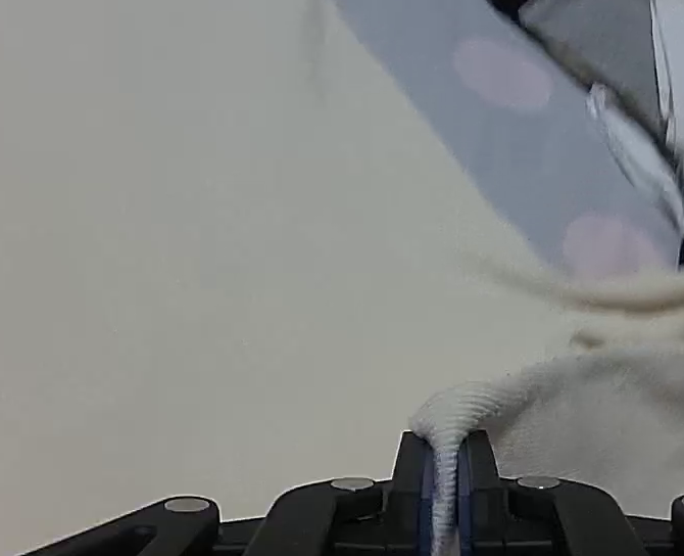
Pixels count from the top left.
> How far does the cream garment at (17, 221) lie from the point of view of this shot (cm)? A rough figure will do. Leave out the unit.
30
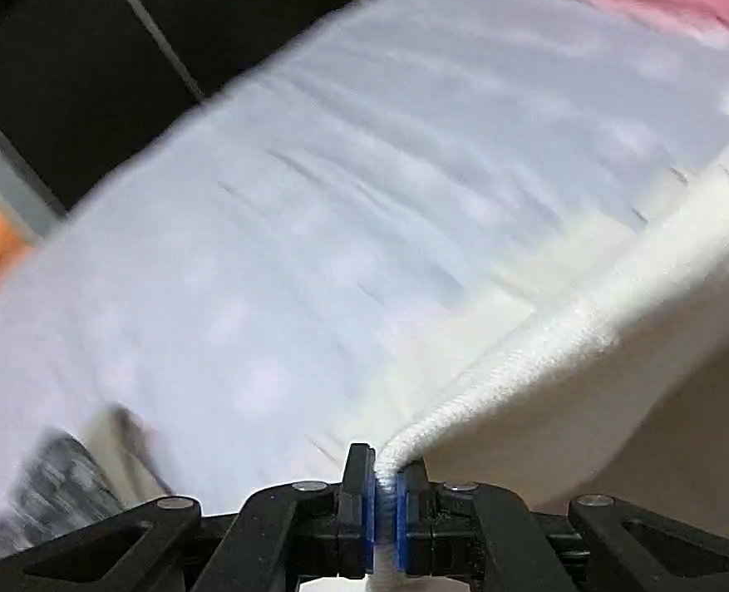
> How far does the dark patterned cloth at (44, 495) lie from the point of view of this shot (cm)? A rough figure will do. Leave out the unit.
55
